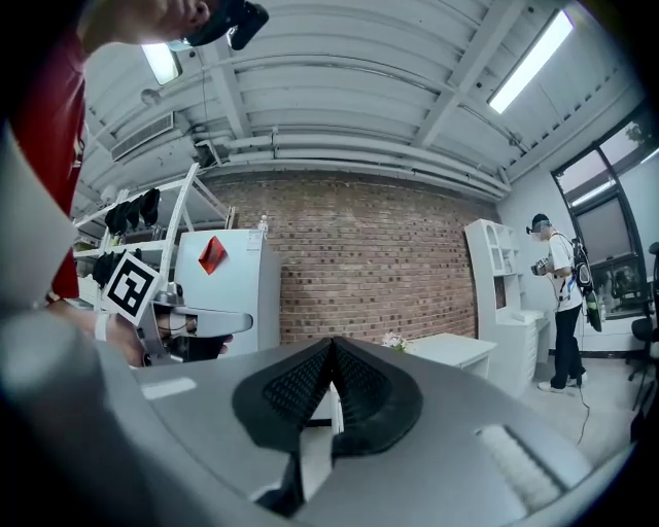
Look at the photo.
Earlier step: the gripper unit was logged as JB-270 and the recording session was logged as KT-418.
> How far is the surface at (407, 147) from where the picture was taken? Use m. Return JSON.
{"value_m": 1.20}
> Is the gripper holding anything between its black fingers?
No, nothing visible
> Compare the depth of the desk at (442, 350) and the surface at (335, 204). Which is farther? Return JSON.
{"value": "surface at (335, 204)"}
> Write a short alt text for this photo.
Fisheye view past a gripper's black fingers into a room with a brick wall, white furniture and two people.
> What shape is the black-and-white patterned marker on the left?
Square
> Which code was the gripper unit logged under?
JB-270
